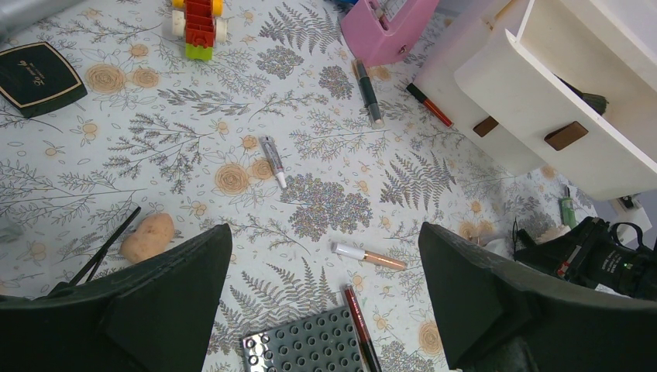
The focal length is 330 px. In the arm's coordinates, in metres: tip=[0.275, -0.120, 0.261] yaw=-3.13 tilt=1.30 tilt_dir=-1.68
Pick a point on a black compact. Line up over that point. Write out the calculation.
Black compact: pixel (42, 85)
Spot straight below the gripper: (236, 289)
Error right in the picture ≈ -0.217 m
Error up in the picture ≈ 0.186 m
Picture right, in the arm's axes = (cos(yaw), sin(yaw)) = (cos(-3.13), sin(-3.13)) = (-1.000, -0.012)
Picture up, in the arm's axes = (-sin(yaw), cos(yaw)) = (0.012, -1.000)
Move = error right × picture right + error up × picture up = -0.217 × (-1.000, -0.012) + 0.186 × (0.012, -1.000) = (0.219, -0.183) m
New position = tip + move = (0.275, -0.120) + (0.219, -0.183) = (0.494, -0.303) m
Length of the move = √(0.219² + (-0.183)²) = 0.285 m
Lined up before the move (within 0.02 m)? 0.285 ≥ 0.02, so no
